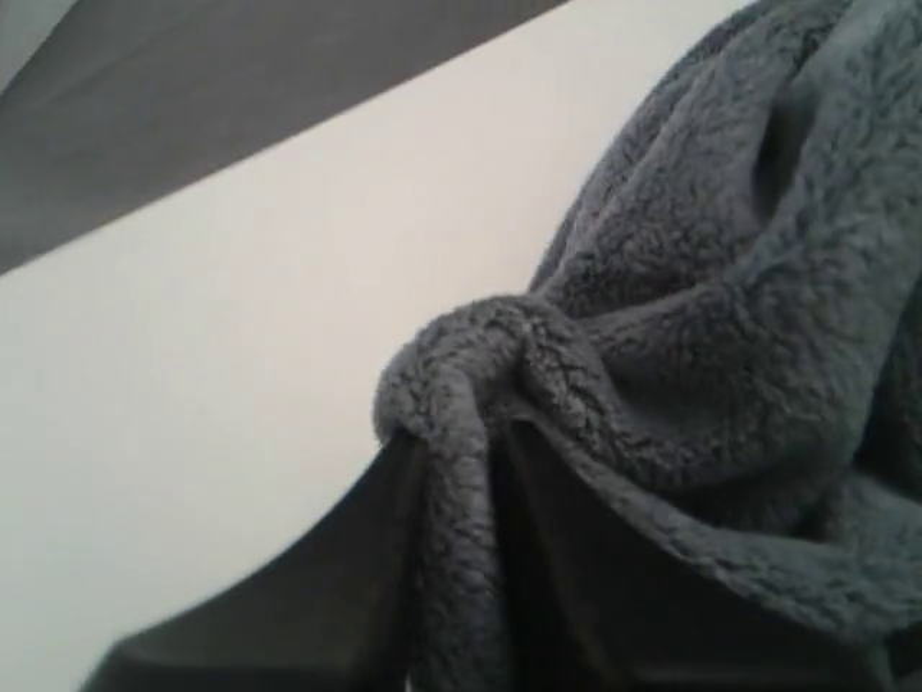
left-right and up-down from the gripper axis to the fluffy dark-grey plush towel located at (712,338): Right: 1.6 inches and up: 1.0 inches
forward end effector travel left to the fluffy dark-grey plush towel: 0.3 inches
